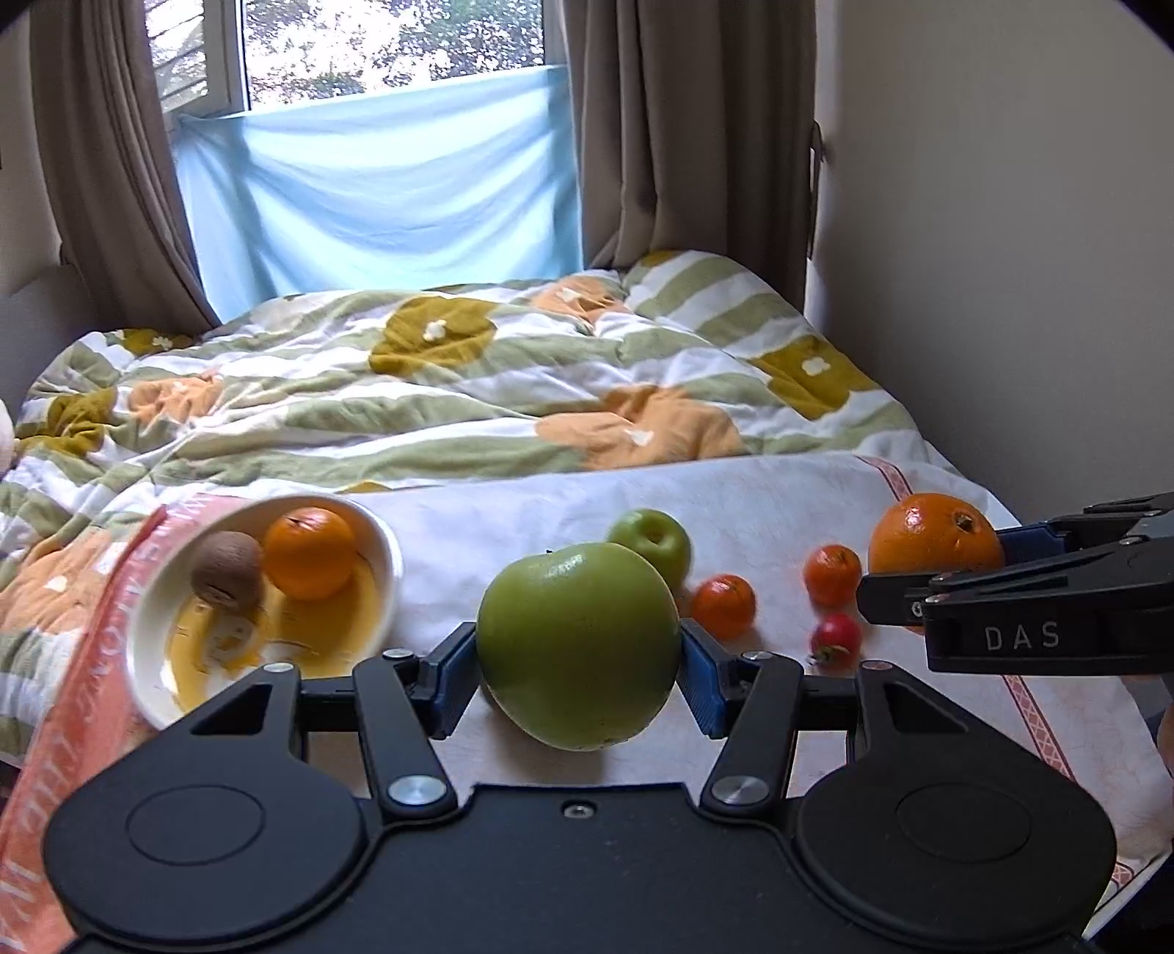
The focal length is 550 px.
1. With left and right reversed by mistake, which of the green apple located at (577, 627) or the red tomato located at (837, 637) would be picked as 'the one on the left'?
the red tomato
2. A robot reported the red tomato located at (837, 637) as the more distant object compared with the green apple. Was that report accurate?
yes
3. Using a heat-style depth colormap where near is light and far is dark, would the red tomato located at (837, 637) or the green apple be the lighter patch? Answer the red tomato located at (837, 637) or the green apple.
the green apple
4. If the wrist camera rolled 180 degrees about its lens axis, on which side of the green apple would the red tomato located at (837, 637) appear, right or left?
left
